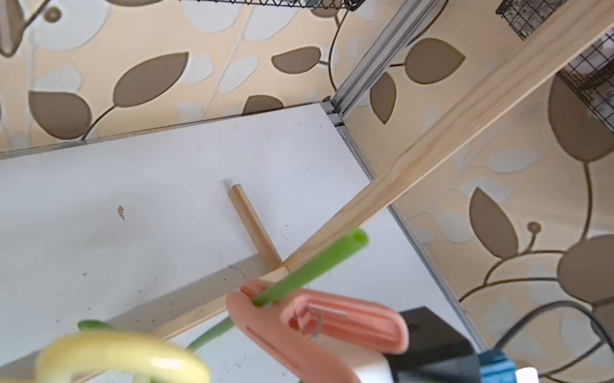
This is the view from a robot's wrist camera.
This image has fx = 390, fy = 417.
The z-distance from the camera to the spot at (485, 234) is 713mm.
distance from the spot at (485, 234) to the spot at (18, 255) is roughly 688mm
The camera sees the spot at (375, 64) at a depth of 756mm.
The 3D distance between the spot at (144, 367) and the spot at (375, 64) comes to 743mm.
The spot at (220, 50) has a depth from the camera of 517mm.
